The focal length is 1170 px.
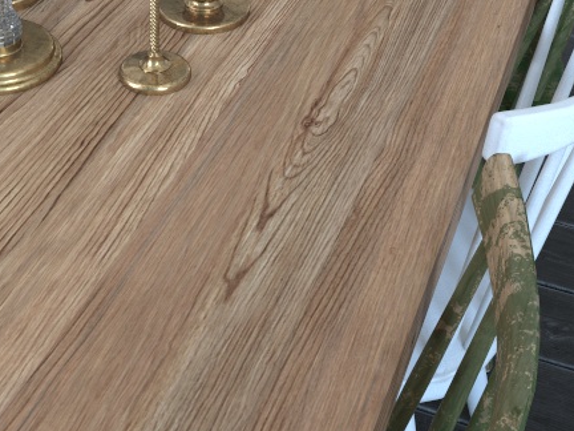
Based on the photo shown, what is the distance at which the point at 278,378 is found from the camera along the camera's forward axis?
0.97 m

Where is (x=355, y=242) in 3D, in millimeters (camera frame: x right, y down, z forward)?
(62, 23, 1093)

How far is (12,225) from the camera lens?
42.9 inches

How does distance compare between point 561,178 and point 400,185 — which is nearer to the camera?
point 400,185

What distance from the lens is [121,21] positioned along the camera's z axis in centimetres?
137

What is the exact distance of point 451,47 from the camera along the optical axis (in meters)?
1.36

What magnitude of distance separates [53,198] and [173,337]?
0.69ft

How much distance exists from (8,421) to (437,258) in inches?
15.9

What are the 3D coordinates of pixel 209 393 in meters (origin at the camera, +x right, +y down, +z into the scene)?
(-0.06, 0.13, 0.95)

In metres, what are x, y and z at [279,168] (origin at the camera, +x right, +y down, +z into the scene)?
(-0.01, -0.05, 1.17)

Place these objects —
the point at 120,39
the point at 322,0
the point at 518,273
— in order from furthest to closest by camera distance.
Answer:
the point at 322,0
the point at 120,39
the point at 518,273

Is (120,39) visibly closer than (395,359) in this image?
No

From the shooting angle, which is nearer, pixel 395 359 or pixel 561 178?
pixel 395 359

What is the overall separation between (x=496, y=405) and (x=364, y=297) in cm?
21

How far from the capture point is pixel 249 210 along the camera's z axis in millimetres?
1120

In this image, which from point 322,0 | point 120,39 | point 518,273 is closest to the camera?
point 518,273

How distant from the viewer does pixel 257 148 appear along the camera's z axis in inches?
47.0

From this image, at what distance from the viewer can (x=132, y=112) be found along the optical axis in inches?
48.5

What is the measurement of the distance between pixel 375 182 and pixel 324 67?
0.21 m

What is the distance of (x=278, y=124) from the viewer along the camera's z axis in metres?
1.23

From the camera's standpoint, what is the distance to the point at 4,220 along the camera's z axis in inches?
43.1

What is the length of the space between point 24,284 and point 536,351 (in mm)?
434

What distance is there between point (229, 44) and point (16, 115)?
0.87 feet
